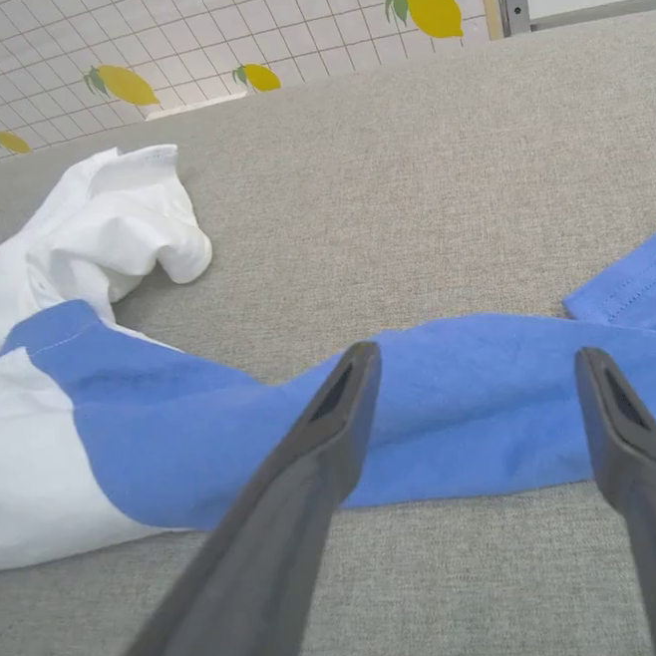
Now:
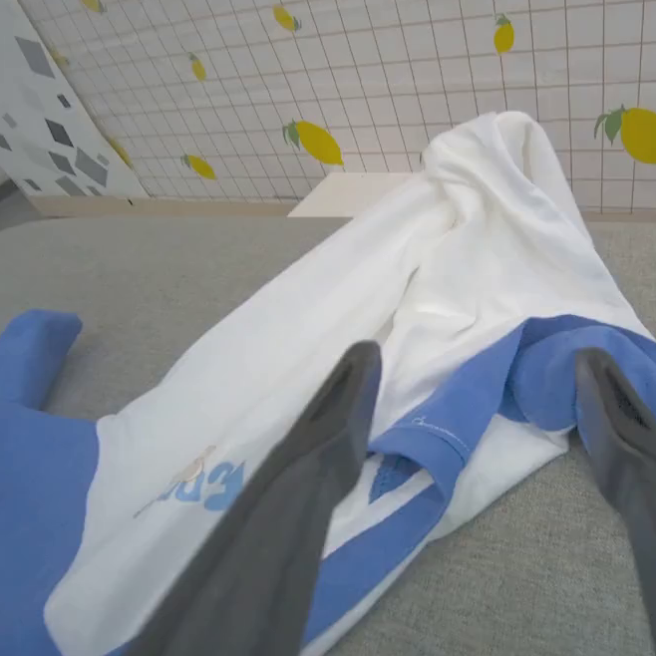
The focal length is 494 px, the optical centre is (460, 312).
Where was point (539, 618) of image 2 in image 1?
[302, 278]
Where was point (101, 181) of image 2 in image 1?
out of view
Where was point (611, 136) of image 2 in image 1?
[403, 17]
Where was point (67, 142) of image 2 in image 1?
out of view
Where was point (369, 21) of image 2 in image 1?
out of view
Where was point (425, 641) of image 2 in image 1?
[234, 312]
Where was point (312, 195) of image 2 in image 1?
hidden
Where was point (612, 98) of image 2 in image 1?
out of view
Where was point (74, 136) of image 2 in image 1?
out of view
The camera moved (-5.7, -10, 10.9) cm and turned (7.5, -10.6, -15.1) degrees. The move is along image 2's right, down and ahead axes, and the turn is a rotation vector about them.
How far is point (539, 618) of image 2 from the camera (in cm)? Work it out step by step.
Match in image 1: (302, 278)
Lens distortion: small
With the camera's turn undone = (302, 278) rotated by (-7.5, 10.6, 15.1) degrees = (403, 316)
Parallax in y = 316 - 618 = -302 px
Pixels from centre = 316 - 312 = 4 px
Depth = (focal length * move down - pixels from centre * move ahead) / parallax = (494 * (-10) - 4 * 10.9) / (-302) = (-4940 - 43.6) / (-302) = -4983.6 / (-302) = 16.5 cm
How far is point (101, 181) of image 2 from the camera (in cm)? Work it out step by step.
Match in image 1: out of view, so can't triangulate
Depth by eye ≈ 125.5 cm
